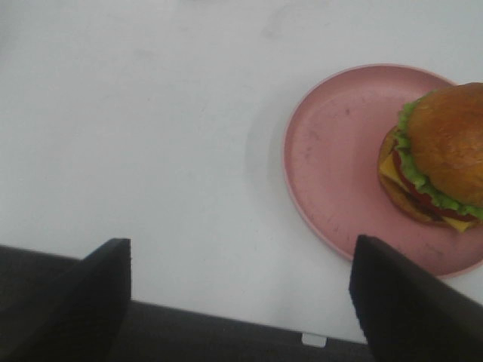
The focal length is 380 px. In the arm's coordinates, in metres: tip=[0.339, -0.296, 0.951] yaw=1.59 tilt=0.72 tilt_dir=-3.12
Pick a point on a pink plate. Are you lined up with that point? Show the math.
Pink plate: at (340, 166)
Spot straight below the gripper: (235, 289)
Offset right in the image ≈ 0.098 m
Offset up in the image ≈ 0.110 m
Image right, in the arm's axes = (cos(yaw), sin(yaw)) = (cos(1.59), sin(1.59)) = (-0.019, 1.000)
Image up, in the arm's axes = (-sin(yaw), cos(yaw)) = (-1.000, -0.019)
Move = offset right × image right + offset up × image up = 0.098 × (-0.019, 1.000) + 0.110 × (-1.000, -0.019) = (-0.112, 0.096) m
New position = tip + move = (0.339, -0.296) + (-0.112, 0.096) = (0.227, -0.200) m
Length of the move = √((-0.112)² + 0.096²) = 0.148 m
Lined up (within 0.02 m)? 0.148 ≥ 0.02, so no
